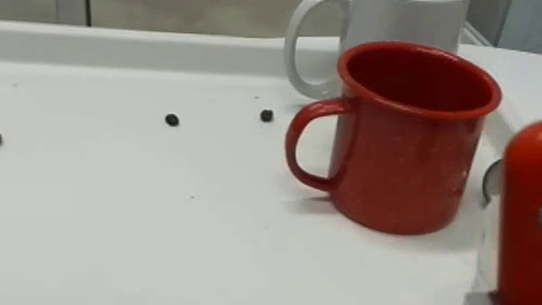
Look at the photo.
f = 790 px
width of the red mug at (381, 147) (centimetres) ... 9
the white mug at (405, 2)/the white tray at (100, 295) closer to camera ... white tray
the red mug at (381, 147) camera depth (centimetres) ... 41
